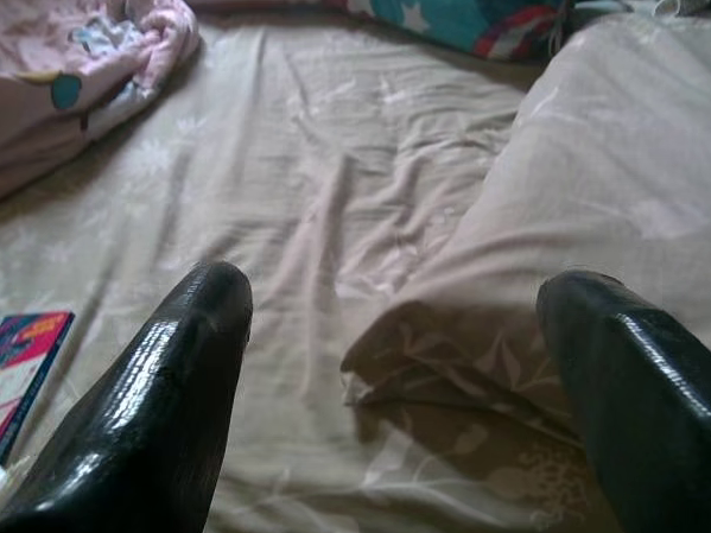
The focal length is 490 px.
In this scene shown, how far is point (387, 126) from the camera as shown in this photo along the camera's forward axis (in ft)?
2.372

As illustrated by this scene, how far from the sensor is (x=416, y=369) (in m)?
0.396

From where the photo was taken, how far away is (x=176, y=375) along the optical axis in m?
0.063

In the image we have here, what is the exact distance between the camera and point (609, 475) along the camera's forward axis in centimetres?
7.7

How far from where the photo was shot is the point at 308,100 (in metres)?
0.782

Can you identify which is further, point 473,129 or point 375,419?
point 473,129

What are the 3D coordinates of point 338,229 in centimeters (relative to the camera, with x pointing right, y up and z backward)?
(-2.0, 4.3, -56.5)

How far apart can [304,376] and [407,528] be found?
0.495 feet

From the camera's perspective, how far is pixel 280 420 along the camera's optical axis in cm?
40.5

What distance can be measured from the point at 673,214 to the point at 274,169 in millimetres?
474

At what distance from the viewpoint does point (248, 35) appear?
95.7 cm

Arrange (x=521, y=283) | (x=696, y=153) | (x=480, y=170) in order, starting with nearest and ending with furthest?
(x=521, y=283) → (x=696, y=153) → (x=480, y=170)

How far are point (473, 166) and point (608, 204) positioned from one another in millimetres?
262

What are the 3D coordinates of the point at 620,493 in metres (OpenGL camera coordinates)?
(0.042, -0.036, -0.075)

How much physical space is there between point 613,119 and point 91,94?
688mm

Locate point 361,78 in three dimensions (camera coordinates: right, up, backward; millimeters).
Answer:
(10, 320, -817)

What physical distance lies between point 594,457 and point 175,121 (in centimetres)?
79.7

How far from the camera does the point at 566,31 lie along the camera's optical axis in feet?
2.523

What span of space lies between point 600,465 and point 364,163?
0.604 meters

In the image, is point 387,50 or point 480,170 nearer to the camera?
point 480,170

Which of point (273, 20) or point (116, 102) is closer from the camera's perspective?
point (116, 102)

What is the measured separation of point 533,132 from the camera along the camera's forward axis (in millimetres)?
516

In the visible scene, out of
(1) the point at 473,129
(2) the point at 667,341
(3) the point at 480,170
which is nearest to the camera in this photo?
(2) the point at 667,341
